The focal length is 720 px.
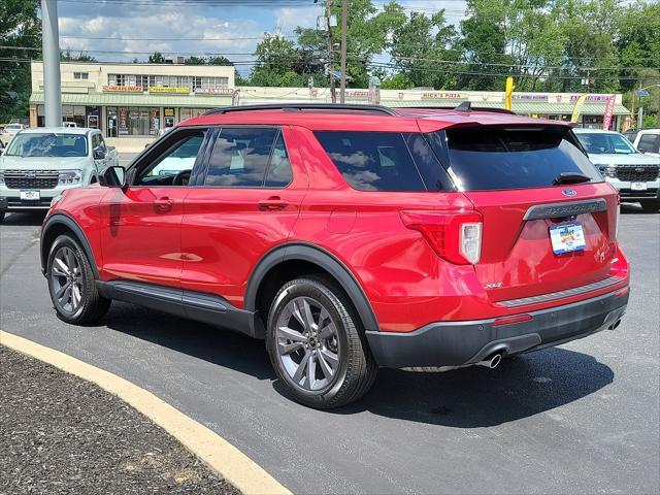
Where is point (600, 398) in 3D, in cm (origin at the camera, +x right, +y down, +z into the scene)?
(182, 101, 484)

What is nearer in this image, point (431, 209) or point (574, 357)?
point (431, 209)

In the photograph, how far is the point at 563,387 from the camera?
16.5 feet

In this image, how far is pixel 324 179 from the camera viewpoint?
4414mm

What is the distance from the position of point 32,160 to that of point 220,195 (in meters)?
9.97

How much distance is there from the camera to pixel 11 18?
6306 cm

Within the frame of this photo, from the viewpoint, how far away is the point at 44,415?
13.4 ft

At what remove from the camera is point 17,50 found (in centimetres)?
6562

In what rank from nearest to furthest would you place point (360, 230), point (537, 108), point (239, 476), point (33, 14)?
point (239, 476) → point (360, 230) → point (33, 14) → point (537, 108)

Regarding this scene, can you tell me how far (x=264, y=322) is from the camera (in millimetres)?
4859

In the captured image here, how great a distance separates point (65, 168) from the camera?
1327 cm

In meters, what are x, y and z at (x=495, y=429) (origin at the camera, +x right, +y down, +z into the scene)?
(0.98, 1.08, 4.27)

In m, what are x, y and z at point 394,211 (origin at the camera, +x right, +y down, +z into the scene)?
(0.36, -0.20, 4.01)

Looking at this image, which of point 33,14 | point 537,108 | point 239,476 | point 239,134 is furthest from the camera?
point 537,108

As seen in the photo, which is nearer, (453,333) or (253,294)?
(453,333)

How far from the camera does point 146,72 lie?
71.5 metres

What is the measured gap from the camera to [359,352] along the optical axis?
4188mm

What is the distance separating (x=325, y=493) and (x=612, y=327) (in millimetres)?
2332

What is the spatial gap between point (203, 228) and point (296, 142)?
3.08ft

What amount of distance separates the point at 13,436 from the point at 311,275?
187 centimetres

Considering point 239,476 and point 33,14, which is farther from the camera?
point 33,14

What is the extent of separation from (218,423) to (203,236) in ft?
4.55

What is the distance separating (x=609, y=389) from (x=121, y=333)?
3.94m
